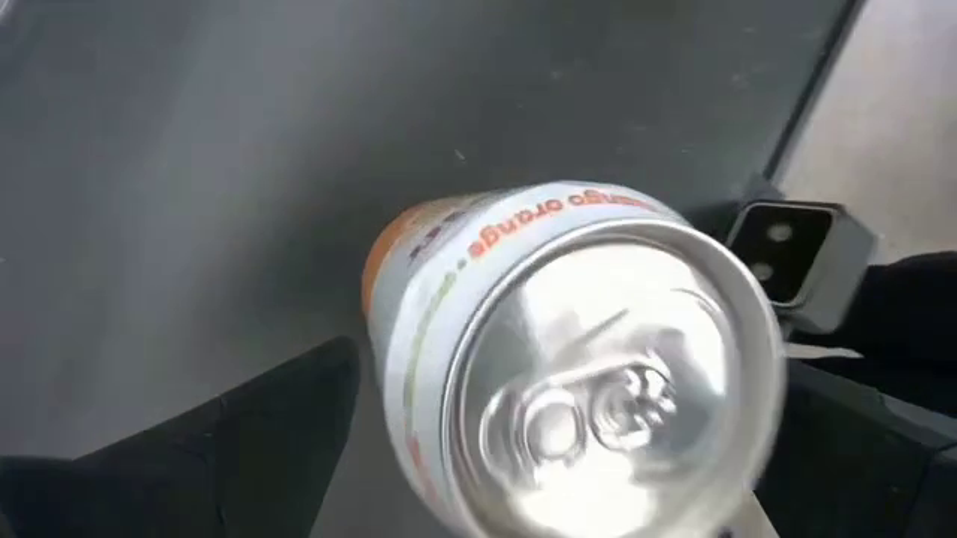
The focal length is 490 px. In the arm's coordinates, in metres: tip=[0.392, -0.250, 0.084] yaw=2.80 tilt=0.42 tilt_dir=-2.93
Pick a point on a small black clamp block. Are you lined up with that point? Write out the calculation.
Small black clamp block: at (799, 241)
Spot straight below the gripper: (527, 358)
Gap right in the picture ≈ 0.129 m
Gap up in the picture ≈ 0.022 m
Picture right, in the arm's axes = (cos(yaw), sin(yaw)) = (cos(2.80), sin(2.80)) = (-0.942, 0.335)
Picture up, in the arm's axes = (-sin(yaw), cos(yaw)) = (-0.335, -0.942)
Move = gap right × picture right + gap up × picture up = 0.129 × (-0.942, 0.335) + 0.022 × (-0.335, -0.942) = (-0.129, 0.022) m
Target = tip + move = (0.392, -0.250) + (-0.129, 0.022) = (0.263, -0.228) m
Distance to move = √((-0.129)² + 0.022²) = 0.131 m
Lined up (within 0.02 m)? 0.131 ≥ 0.02, so no
